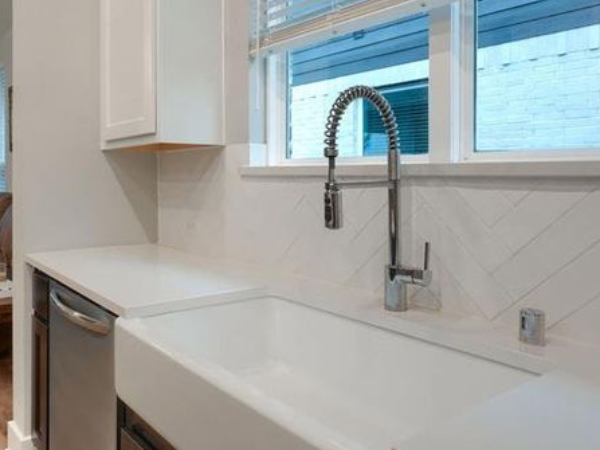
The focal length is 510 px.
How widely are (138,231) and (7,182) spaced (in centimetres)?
348

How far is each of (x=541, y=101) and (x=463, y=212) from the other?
11.6 inches

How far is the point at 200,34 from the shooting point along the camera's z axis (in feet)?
5.84

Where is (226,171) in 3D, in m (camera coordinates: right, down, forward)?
(-0.29, -0.21, 1.90)

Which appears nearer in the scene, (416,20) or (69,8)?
(416,20)

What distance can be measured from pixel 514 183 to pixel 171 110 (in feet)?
3.52

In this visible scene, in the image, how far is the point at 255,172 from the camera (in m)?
1.78

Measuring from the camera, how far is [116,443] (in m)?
1.27

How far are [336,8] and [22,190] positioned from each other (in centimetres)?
136

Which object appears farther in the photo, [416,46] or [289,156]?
[289,156]

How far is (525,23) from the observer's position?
1258 mm

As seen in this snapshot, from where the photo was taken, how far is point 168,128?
171cm

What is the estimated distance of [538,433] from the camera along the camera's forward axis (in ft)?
2.35

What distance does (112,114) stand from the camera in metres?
1.90

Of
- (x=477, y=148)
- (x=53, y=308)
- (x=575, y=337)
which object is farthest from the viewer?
(x=53, y=308)

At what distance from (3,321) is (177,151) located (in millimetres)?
1409

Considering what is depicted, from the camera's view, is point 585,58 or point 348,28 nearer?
point 585,58

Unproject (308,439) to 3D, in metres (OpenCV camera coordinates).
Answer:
(0.00, 0.27, 0.70)

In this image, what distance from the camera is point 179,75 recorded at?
1728 millimetres

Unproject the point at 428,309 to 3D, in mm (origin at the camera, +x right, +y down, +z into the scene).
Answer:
(285, 192, 1337)

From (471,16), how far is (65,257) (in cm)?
152

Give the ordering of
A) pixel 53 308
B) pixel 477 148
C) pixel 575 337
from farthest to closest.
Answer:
pixel 53 308, pixel 477 148, pixel 575 337

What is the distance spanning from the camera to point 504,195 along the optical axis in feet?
3.98
